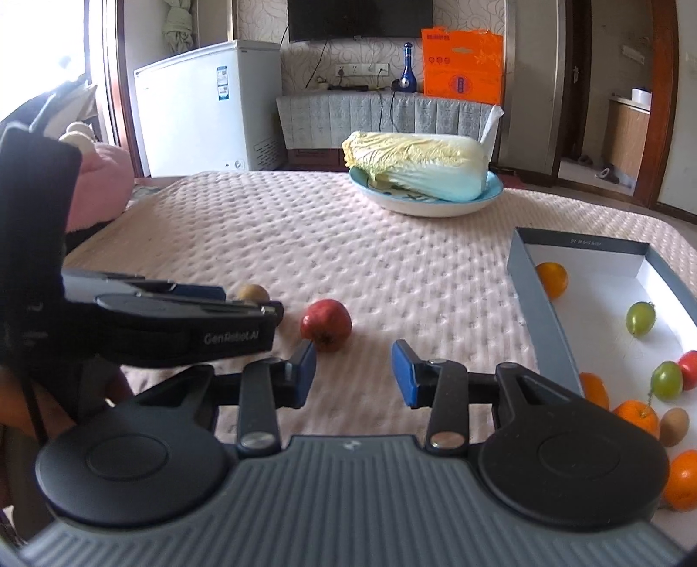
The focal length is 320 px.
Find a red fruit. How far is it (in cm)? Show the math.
Location: (325, 323)
Endpoints: (307, 308), (345, 340)
Apparent size = √((345 − 307)² + (340 − 308)²) = 50 px
Real size ≈ 3.1 cm
Depth = focal length × real size ÷ apparent size = 320 × 3.1 ÷ 50 = 19.8 cm
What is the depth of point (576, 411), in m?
0.056
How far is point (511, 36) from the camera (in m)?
1.405
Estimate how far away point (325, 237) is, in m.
0.336
